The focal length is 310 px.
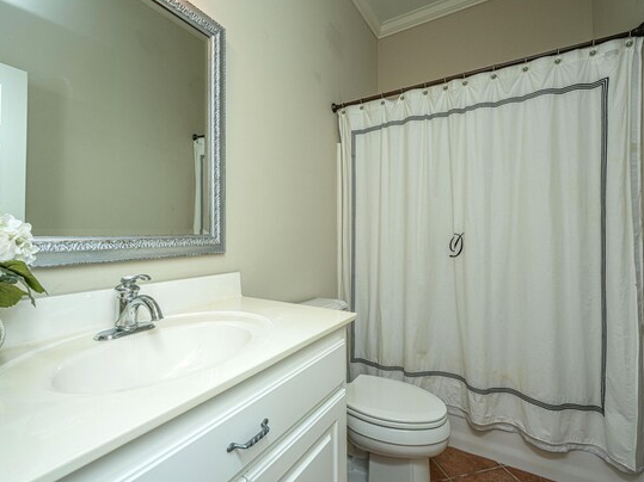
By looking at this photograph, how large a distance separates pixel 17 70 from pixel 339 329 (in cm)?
105

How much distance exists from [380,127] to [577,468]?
186cm

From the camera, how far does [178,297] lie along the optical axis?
1.02m

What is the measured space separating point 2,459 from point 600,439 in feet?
6.18

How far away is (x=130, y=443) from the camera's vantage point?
435mm

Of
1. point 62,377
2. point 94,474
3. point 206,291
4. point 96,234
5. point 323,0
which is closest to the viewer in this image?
point 94,474

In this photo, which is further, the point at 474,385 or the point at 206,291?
the point at 474,385

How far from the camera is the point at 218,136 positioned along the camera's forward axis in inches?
45.9

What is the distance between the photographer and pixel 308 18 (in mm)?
1678

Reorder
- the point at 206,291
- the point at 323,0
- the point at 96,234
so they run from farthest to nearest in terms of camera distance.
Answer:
the point at 323,0 > the point at 206,291 > the point at 96,234

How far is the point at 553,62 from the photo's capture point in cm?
137

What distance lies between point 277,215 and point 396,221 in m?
0.67

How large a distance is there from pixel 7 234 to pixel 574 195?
182 cm

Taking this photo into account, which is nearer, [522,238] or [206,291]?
[206,291]

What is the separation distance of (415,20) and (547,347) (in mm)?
2329

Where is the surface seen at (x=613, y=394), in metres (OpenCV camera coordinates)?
(1.17, 0.61, 1.26)

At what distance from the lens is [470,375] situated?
1.54 metres

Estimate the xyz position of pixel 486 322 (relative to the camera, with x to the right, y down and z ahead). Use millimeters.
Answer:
(794, 394, 1515)

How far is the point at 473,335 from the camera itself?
5.03ft

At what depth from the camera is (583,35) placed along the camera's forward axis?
6.12ft

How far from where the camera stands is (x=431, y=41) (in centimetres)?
231

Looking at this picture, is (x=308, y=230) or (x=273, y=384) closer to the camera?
(x=273, y=384)

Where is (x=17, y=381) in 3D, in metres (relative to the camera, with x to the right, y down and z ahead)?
(-0.53, 0.24, 0.55)
